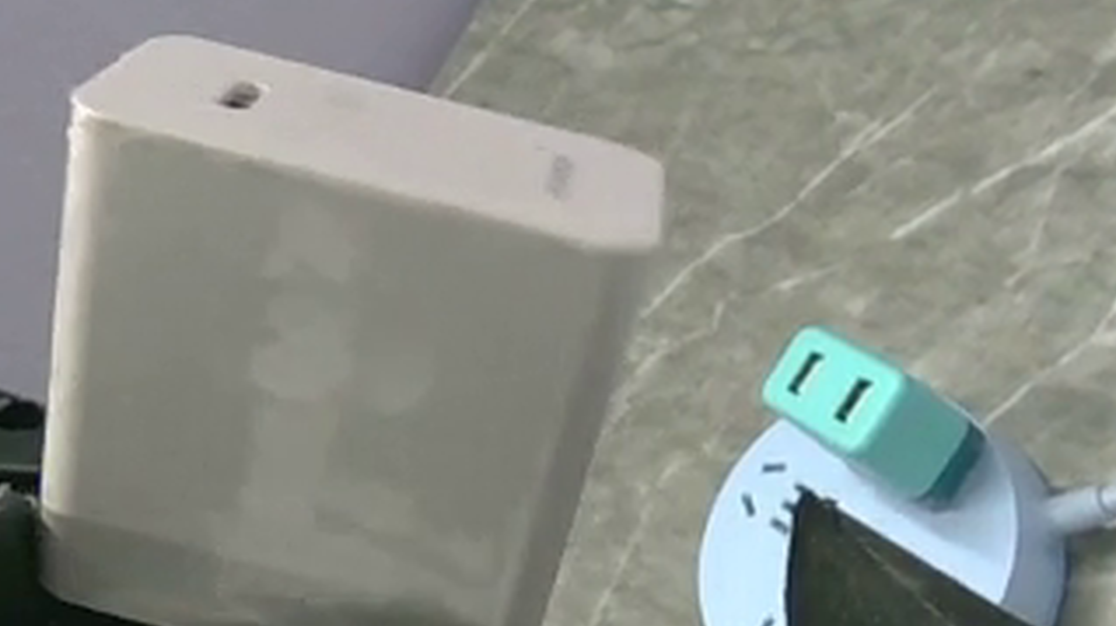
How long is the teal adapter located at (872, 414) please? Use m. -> 0.055 m
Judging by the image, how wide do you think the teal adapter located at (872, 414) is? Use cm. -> 2.5 cm
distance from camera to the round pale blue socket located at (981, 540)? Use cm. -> 35.8 cm
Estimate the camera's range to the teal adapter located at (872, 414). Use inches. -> 13.5 in
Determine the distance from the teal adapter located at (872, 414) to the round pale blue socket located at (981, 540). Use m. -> 0.049 m
